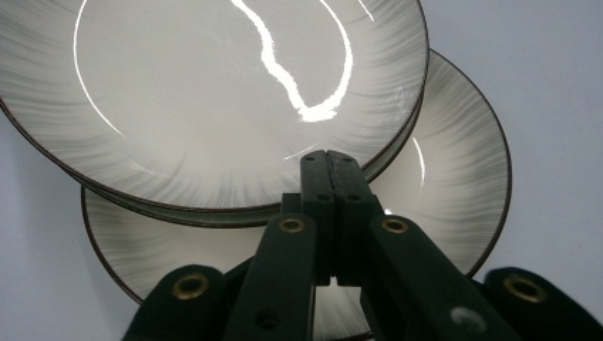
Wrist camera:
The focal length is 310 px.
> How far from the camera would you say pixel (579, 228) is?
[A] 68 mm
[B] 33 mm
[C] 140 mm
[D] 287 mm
[C]
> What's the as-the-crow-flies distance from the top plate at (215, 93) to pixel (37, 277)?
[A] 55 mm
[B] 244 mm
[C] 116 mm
[C]
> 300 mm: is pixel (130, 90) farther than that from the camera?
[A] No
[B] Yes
[A]
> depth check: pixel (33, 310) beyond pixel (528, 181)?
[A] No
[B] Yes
[A]
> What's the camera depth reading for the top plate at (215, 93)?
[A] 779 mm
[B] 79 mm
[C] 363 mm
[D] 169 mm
[D]
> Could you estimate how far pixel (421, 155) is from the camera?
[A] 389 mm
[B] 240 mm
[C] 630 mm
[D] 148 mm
[D]
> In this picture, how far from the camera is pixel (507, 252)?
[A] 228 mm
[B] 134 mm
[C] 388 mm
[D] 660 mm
[B]
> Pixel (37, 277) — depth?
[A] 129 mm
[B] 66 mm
[A]
